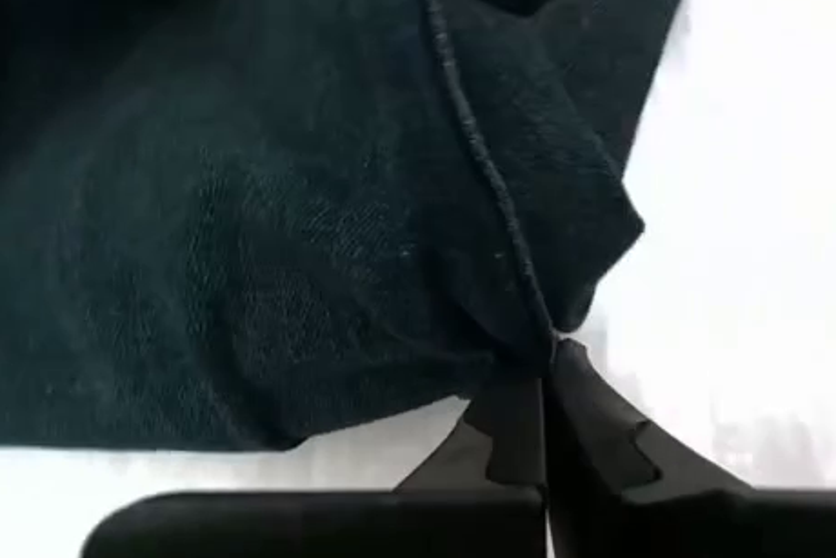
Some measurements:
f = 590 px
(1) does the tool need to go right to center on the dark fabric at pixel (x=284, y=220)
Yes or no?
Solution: No
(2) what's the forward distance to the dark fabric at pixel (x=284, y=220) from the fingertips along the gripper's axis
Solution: ~0.6 inches
